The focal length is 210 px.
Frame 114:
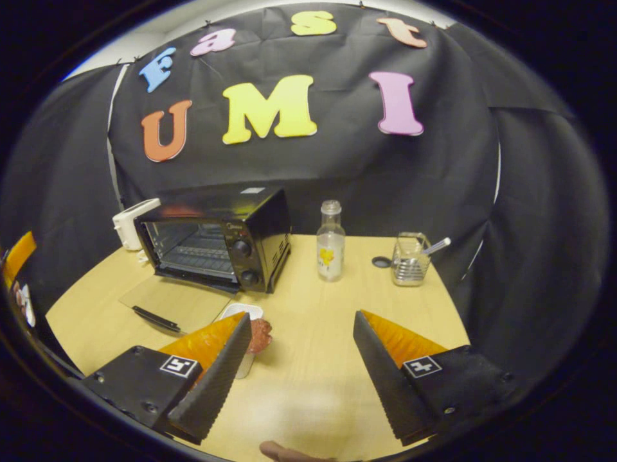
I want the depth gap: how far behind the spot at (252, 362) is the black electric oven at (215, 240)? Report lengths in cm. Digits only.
33.0
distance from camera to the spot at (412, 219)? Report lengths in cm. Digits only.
69.1
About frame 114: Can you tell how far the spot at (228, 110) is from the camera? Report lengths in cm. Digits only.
62.1
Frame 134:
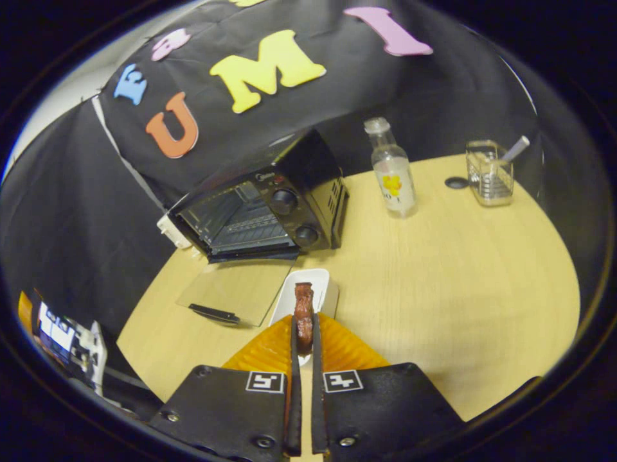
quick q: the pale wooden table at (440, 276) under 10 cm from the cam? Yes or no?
No.
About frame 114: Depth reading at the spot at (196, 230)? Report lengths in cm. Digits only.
61.6
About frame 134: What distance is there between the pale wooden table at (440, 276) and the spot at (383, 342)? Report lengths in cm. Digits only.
12.6
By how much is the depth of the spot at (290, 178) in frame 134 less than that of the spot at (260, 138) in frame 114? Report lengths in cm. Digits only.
39.4
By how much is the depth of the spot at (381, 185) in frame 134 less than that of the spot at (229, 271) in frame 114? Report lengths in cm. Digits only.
10.3
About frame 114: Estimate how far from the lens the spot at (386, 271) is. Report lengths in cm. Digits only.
49.8
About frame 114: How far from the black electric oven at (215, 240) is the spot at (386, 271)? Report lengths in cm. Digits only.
50.6
